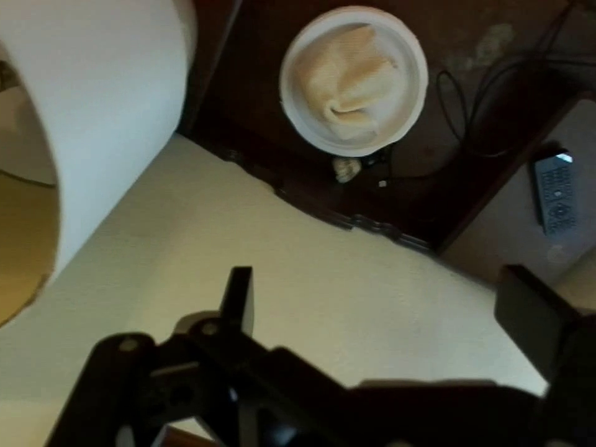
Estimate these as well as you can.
camera range to the crumpled cream cloth seen at (349, 77) (millimetres) ... 778
farther item, the pale wall seen at (369, 277) vs the surface at (508, 314) ... pale wall seen at (369, 277)
distant one of the surface at (355, 344), the long black remote control seen at (556, 192) ... long black remote control seen at (556, 192)
the surface at (343, 315) or the surface at (259, 95) in front ... surface at (343, 315)
real distance the long black remote control seen at (556, 192) to the surface at (338, 33) (millimetres) ... 460
camera-to-surface at (338, 33) distance (millimetres) ... 763
